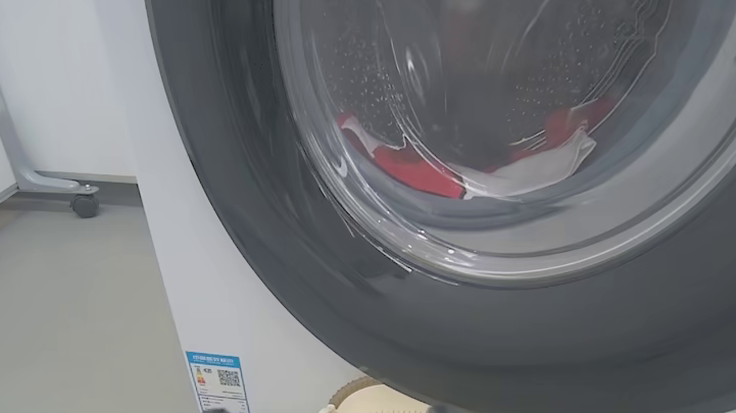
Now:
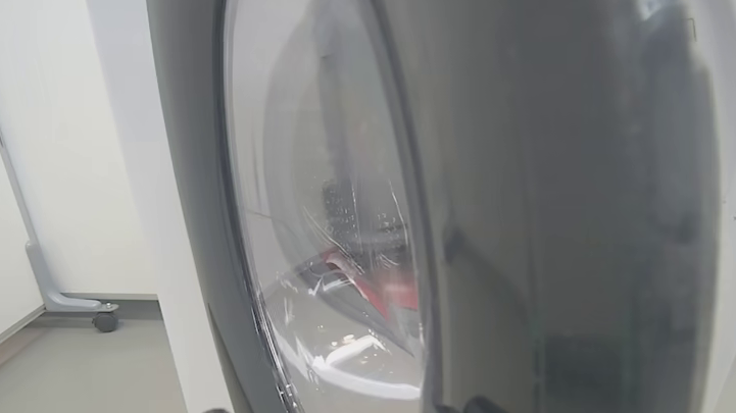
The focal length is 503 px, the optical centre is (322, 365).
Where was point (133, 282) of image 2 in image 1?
[110, 163]
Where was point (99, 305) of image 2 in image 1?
[77, 186]
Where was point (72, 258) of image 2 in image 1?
[45, 131]
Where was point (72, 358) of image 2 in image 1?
[50, 244]
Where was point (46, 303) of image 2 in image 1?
[19, 181]
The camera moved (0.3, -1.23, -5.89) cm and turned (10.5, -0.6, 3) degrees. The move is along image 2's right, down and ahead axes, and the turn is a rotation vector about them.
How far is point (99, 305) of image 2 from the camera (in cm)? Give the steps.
In image 1: (77, 186)
Lens distortion: small
Without the rotation = (77, 186) rotated by (-10.5, 0.6, -3) degrees = (88, 297)
Parallax in x = 88 − 99 = -11 px
Pixels from centre = 88 − 322 = -234 px
Depth = (focal length × move right − pixels from centre × move ahead) ÷ parallax = (503 × 0.3 − (-234) × (-5.89)) ÷ (-11) = (150.9 − 1378.26) ÷ (-11) = -1227.36 ÷ (-11) = 111.6 cm
